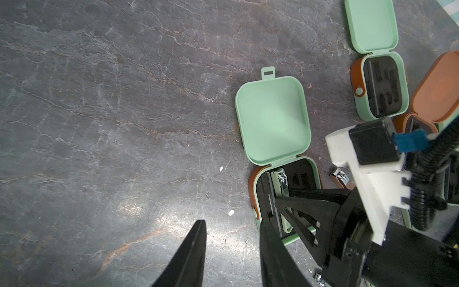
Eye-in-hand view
Input: What's the approach distance from the fingertips to the mint green case at [270, 102]?
A: 0.166m
B: 0.082m
Output: A
Input: With depth held fixed, what translation aligns the gripper with the mint green case at [270, 102]?
A: left by 0.056m, up by 0.029m
B: right by 0.056m, up by 0.029m
C: left by 0.056m, down by 0.029m
D: right by 0.056m, down by 0.029m
Output: B
Input: In which lateral direction, left or right, does the black foam insert at [380, 67] sit relative to the gripper?
A: left
B: right
Output: B
Input: how far ahead along the gripper direction is the black foam insert at [380, 67]
A: 0.250m
B: 0.116m
C: 0.538m
Output: A
Input: In the gripper's camera frame: up or down to point at the black foam insert at [380, 67]?
A: down
B: up
Output: B
